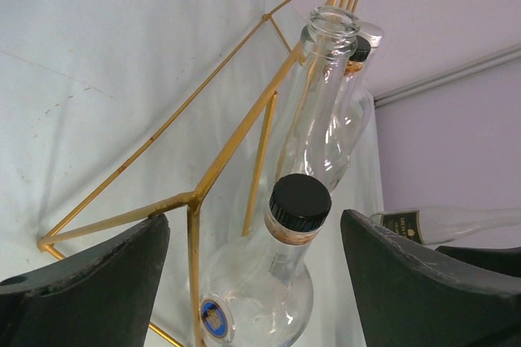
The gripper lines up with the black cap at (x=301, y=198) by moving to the right.
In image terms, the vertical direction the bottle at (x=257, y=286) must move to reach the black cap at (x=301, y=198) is up.
